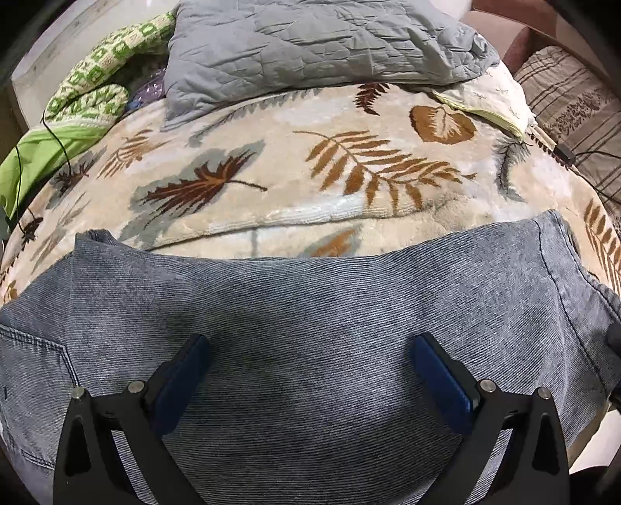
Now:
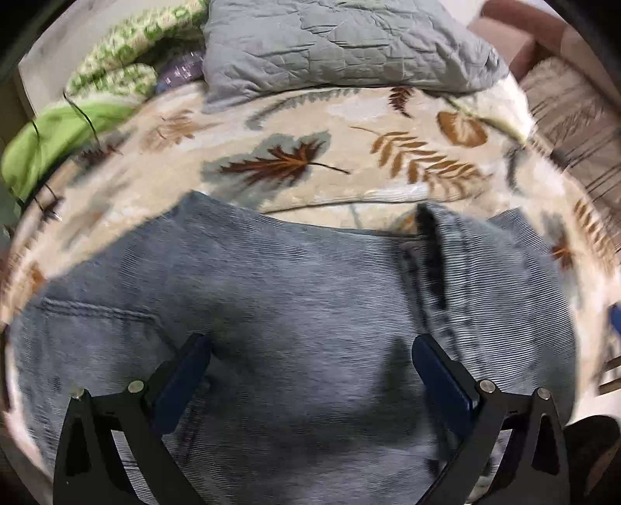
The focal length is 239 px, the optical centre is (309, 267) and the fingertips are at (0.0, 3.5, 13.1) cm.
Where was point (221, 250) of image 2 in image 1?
[100, 289]
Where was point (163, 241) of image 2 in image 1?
[69, 278]
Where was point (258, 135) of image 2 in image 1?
[193, 153]
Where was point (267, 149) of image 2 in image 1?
[195, 168]
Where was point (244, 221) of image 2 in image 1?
[112, 257]
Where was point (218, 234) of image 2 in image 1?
[96, 273]
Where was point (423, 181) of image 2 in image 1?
[365, 190]
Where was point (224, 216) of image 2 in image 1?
[96, 256]
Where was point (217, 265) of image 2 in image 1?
[99, 304]
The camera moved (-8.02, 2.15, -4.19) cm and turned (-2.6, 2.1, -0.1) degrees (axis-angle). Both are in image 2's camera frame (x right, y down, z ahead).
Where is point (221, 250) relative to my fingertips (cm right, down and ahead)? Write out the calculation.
In image 1: (100, 289)
Lens distortion: too large to triangulate
Depth: about 13.8 cm
Right of the camera: about -5.4 cm
Down from the camera: about -1.0 cm
From the fingertips = (right, down, depth) - fingertips = (-5.4, -1.0, 13.8) - (0.0, 3.5, 13.1) = (-5.4, -4.5, 0.7) cm
Between the fingers? no
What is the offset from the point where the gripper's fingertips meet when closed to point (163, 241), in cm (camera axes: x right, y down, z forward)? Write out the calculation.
In image 1: (69, 278)
Lens distortion: too large to triangulate
Depth: about 14.0 cm
Right of the camera: about -9.9 cm
Down from the camera: about -1.7 cm
From the fingertips = (right, down, depth) - fingertips = (-9.9, -1.7, 14.0) - (0.0, 3.5, 13.1) = (-9.9, -5.2, 0.9) cm
Between the fingers? no
